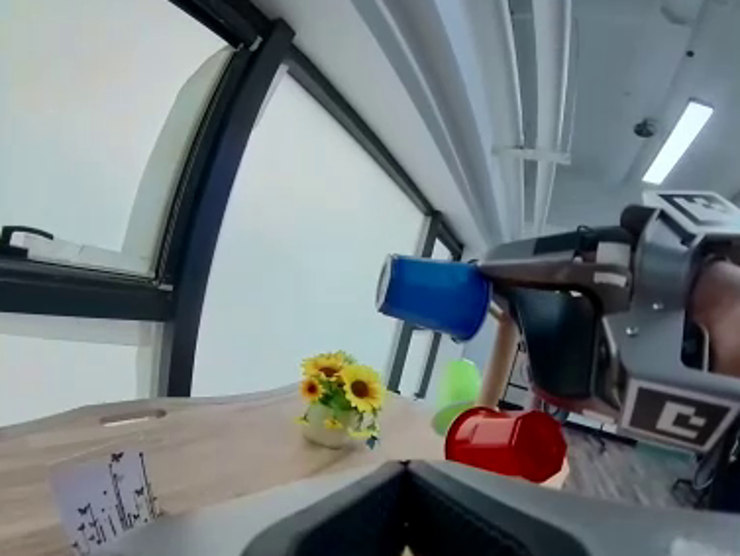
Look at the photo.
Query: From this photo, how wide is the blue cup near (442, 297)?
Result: 5.2 centimetres
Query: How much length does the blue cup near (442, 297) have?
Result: 8.4 centimetres
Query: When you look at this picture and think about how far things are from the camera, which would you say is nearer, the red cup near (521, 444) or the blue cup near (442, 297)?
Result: the red cup
